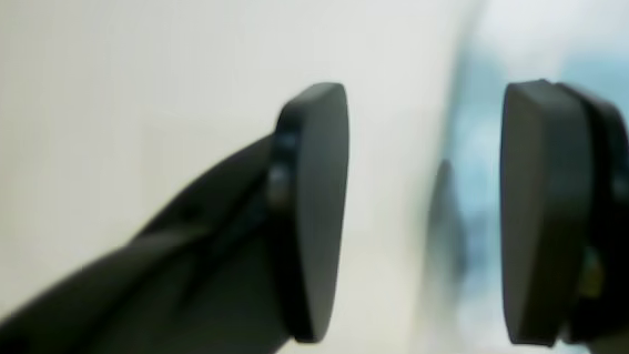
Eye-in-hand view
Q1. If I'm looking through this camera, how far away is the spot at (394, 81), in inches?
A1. 7.1 inches

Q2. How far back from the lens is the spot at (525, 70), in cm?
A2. 16.4 centimetres

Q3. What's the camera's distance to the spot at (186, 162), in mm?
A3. 214 millimetres

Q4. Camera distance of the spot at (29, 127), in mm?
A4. 236 millimetres

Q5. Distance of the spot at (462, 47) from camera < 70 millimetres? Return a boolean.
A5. false

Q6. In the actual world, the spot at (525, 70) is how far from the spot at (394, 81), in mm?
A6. 39 millimetres

